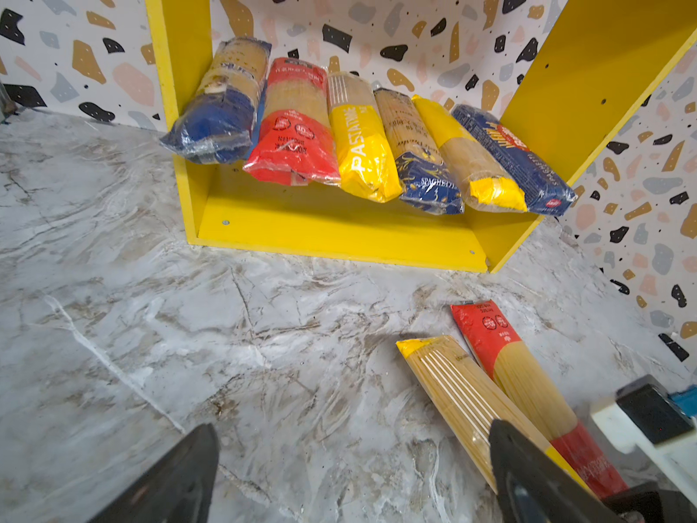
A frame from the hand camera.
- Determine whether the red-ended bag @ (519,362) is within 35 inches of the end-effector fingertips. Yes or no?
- yes
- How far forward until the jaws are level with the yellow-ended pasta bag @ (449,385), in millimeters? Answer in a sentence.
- The approach-axis offset between the TCP and the yellow-ended pasta bag @ (449,385) is 168 millimeters.
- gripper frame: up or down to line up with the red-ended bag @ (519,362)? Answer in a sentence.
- In gripper coordinates, pointing straight at the red-ended bag @ (519,362) requires the gripper to move down.
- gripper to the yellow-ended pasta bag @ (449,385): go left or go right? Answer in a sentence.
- Relative to the end effector, the yellow-ended pasta bag @ (449,385) falls on the right.
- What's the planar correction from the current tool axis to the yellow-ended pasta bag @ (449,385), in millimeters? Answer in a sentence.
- To center the yellow-ended pasta bag @ (449,385) on the tool axis, the gripper moves 103 millimeters right and 150 millimeters down.
